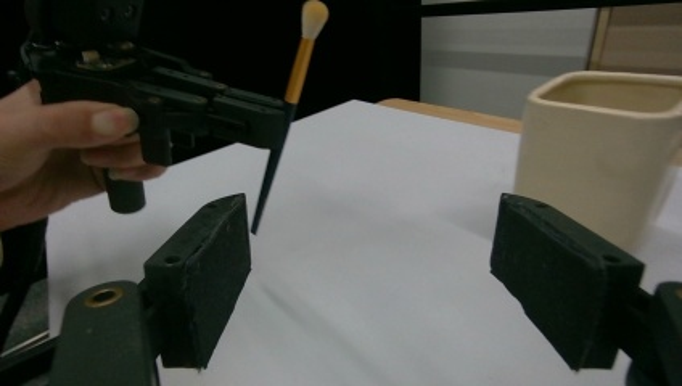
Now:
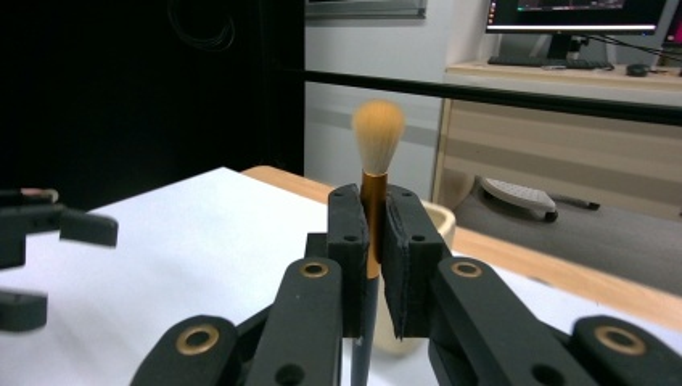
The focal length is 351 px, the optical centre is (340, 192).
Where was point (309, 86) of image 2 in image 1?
[426, 24]
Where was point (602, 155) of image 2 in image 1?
out of view
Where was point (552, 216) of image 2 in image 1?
out of view
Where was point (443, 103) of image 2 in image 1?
[596, 21]
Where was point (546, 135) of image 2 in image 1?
out of view
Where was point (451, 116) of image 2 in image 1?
[606, 36]
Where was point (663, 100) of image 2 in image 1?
out of view
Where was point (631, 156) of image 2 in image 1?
out of view
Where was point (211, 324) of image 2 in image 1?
on the gripper
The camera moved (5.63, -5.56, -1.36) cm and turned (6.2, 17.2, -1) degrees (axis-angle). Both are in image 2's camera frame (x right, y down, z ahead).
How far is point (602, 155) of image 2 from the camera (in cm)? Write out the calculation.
Match in image 1: out of view, so can't triangulate
Depth by eye: about 116.8 cm
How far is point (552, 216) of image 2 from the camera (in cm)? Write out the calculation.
Match in image 1: out of view, so can't triangulate
Depth by eye: about 171.9 cm
